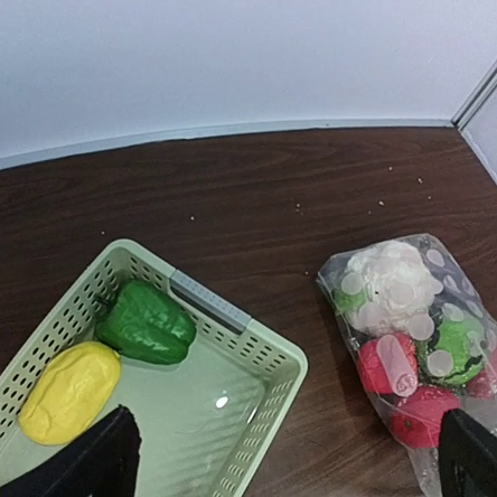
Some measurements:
Query: Ranking the objects by how close they appear to the image's bottom edge, closest first, does the red fruit located at 418,413 rank above the green pepper located at 147,328?
(1) no (2) yes
Result: (2)
Query: Should a centred tool travel away from or towards the right side of the frame to grab the red fruit located at 418,413?
(1) towards (2) away from
Result: (1)
Query: With sorted(objs, key=lambda o: o.x), would the green pepper located at 147,328 appear after or before a detection at the image's centre column?
(1) after (2) before
Result: (2)
Query: Pushing the red fruit located at 418,413 away from the green pepper located at 147,328: left or right, camera view?
(1) right (2) left
Result: (1)
Query: With pixel rows counted downward from the top edge, which has the larger row number, the red fruit located at 418,413 or the green pepper located at 147,328?
(1) the red fruit (2) the green pepper
Result: (1)
